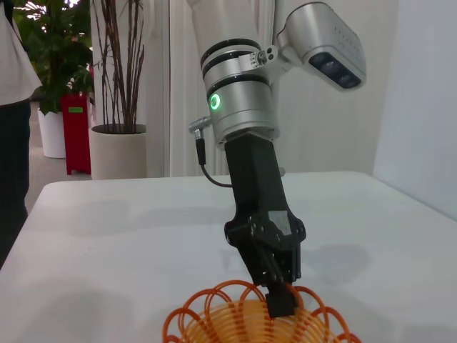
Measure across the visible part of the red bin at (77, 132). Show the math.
True size ≈ 53.1 cm
Edges: (74, 93), (77, 171)
Apparent size = √((77 − 74)² + (171 − 93)²) = 78 px
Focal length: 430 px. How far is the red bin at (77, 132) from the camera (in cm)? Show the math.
Depth = focal length × true size / apparent size = 430 × 53.1 / 78 = 292.7 cm
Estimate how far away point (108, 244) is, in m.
0.526
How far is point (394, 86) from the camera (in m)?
0.787
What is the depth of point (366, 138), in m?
0.945
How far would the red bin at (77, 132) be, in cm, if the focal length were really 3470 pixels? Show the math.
Depth = focal length × true size / apparent size = 3470 × 53.1 / 78 = 2362.3 cm
